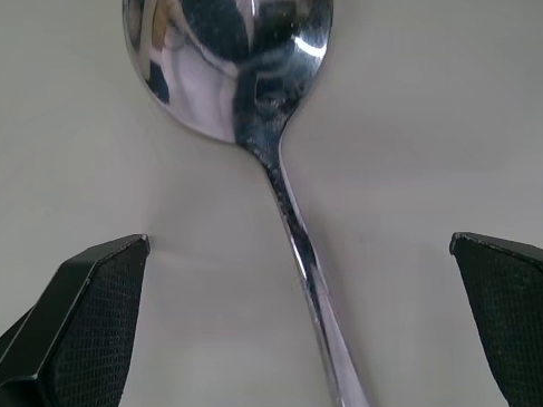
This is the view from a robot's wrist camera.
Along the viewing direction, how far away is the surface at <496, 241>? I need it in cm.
9.4 cm
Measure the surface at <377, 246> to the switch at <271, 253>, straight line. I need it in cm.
Not in this picture
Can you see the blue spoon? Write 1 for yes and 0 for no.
0
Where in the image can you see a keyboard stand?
Not visible
